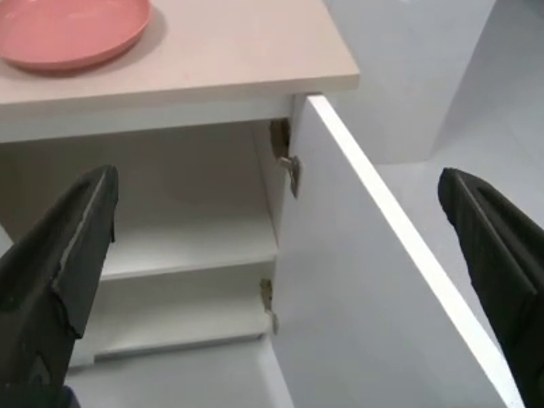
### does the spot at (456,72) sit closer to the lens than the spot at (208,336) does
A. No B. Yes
A

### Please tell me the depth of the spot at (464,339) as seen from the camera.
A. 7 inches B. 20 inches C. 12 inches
C

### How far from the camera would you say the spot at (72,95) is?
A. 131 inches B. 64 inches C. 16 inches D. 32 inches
C

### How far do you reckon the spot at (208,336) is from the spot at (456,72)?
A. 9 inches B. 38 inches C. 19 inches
B

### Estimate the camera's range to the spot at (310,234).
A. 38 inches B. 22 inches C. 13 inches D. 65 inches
B

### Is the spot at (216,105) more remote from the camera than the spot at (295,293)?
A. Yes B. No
B

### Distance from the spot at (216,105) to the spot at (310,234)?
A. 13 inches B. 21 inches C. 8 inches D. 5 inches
C

